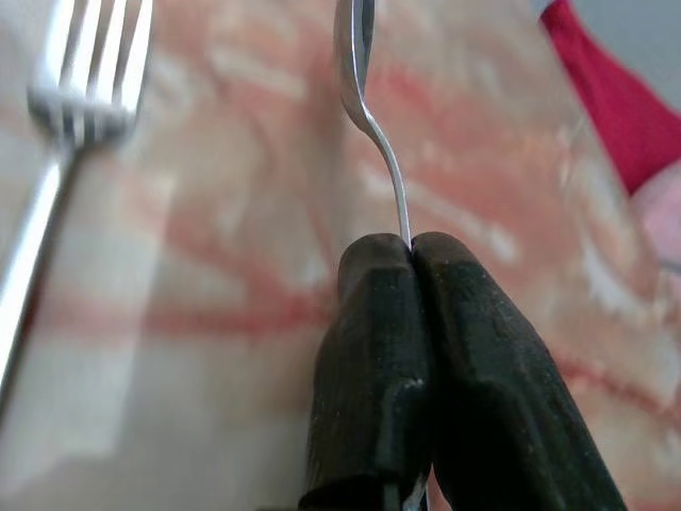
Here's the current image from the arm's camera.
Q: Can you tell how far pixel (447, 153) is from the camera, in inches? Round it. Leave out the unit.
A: 7
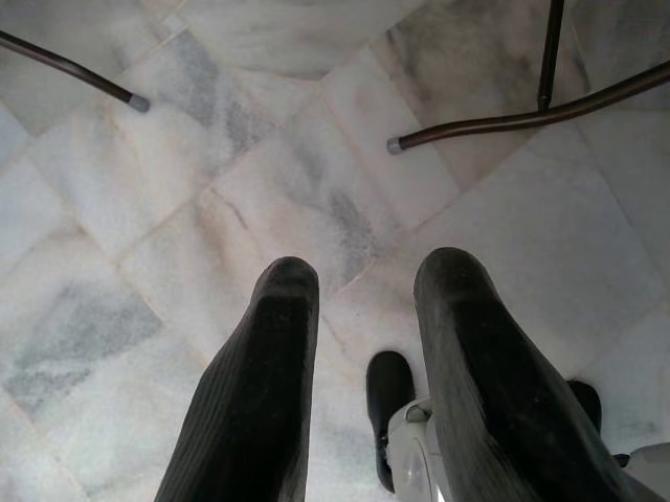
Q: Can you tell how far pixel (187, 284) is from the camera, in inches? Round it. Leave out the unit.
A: 27
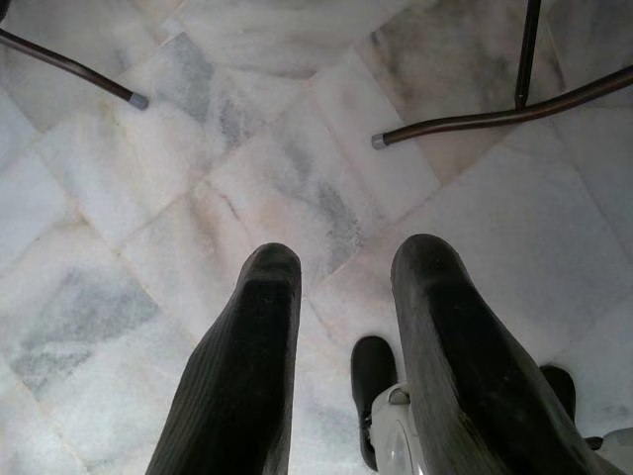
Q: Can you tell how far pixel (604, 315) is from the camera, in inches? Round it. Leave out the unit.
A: 25
